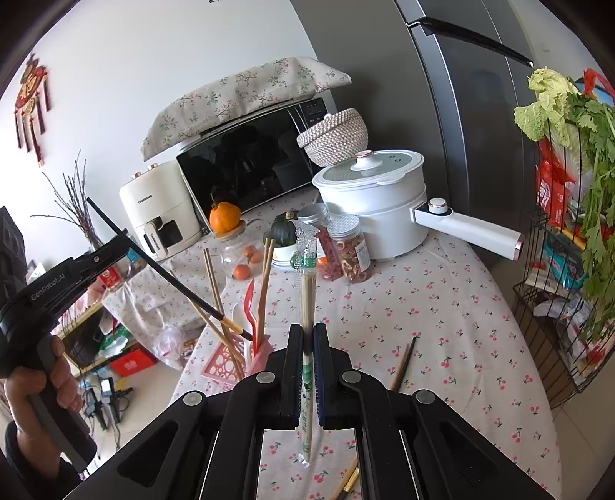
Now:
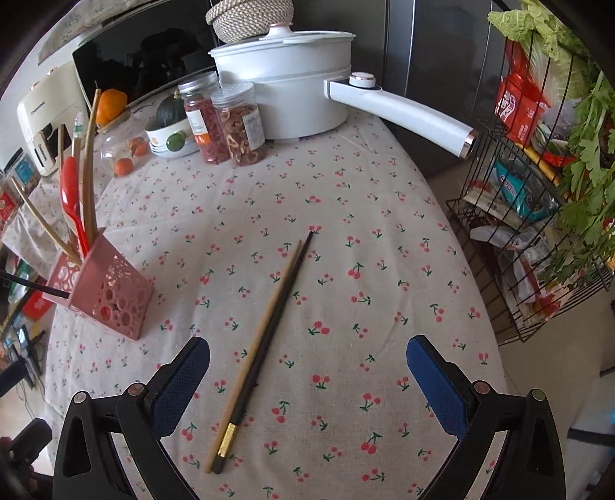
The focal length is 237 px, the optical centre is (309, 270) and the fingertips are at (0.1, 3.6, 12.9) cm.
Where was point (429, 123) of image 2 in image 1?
[489, 238]
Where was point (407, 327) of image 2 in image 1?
[480, 396]
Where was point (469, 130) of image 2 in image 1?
[517, 236]
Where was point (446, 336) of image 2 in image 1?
[507, 398]
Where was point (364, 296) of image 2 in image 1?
[451, 378]
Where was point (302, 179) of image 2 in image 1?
[403, 295]
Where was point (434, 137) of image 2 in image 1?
[494, 248]
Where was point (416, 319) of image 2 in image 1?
[486, 390]
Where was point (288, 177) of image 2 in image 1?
[392, 293]
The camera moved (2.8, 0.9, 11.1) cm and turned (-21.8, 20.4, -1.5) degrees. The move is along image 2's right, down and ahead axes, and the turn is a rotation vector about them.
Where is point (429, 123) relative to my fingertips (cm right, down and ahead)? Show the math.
Match in image 1: (489, 238)
Lens distortion: too large to triangulate
Depth by eye ≈ 20.3 cm
Right of the camera ≈ 13.4 cm
Down from the camera ≈ -16.5 cm
Offset = (right, down, depth) - fingertips = (13.4, -16.5, 20.3) - (0.1, 3.6, 12.9) = (13.3, -20.1, 7.4) cm
Between the fingers? no
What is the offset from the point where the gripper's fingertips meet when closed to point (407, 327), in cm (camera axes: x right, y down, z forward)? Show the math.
Match in image 1: (480, 396)
Lens distortion: too large to triangulate
Depth by eye ≈ 19.1 cm
Right of the camera ≈ 8.5 cm
Down from the camera ≈ 4.9 cm
Offset = (right, down, depth) - fingertips = (8.5, 4.9, 19.1) - (0.1, 3.6, 12.9) = (8.4, 1.3, 6.2) cm
Between the fingers? no
